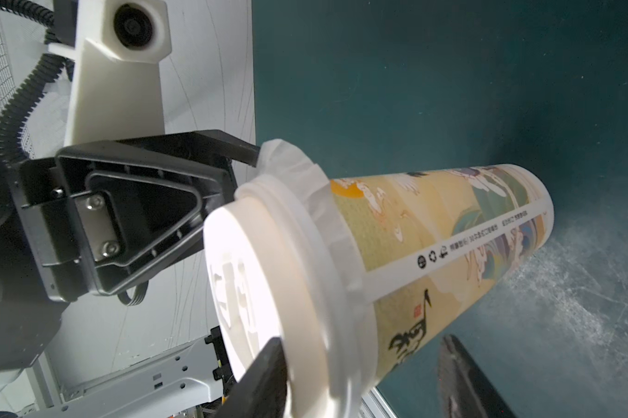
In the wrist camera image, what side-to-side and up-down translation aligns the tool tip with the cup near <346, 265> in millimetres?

2 left; 25 up

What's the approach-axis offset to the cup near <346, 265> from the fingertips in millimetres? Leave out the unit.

11

